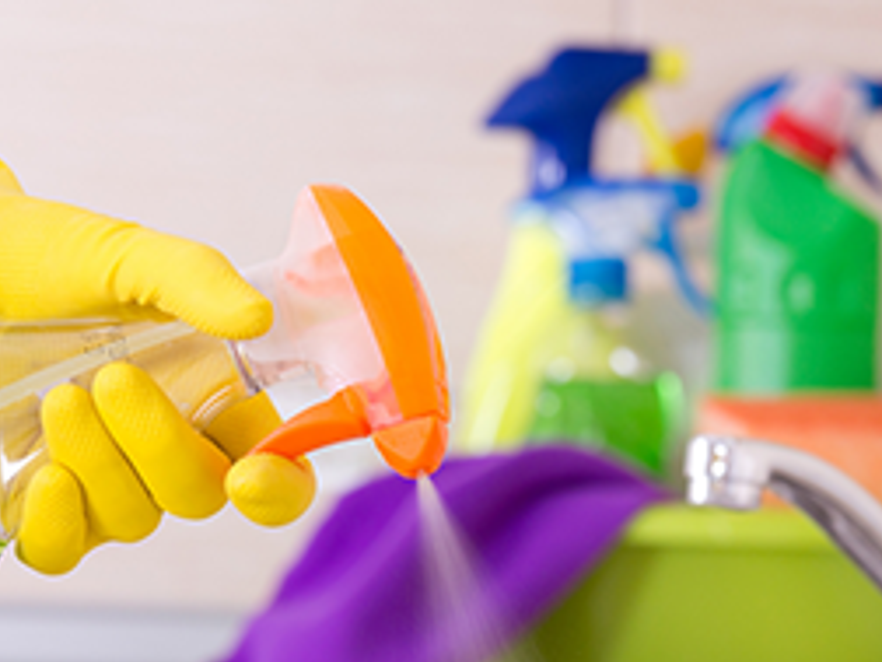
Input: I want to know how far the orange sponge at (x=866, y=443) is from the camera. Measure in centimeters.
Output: about 145.7 centimeters
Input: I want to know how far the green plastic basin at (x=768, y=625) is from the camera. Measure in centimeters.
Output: about 145.0 centimeters
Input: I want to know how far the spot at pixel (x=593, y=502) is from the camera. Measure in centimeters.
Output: about 144.1 centimeters
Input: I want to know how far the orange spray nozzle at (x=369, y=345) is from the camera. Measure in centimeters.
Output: about 96.7 centimeters
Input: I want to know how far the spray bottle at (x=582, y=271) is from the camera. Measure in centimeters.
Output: about 156.6 centimeters
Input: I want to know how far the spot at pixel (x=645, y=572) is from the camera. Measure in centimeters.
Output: about 145.0 centimeters
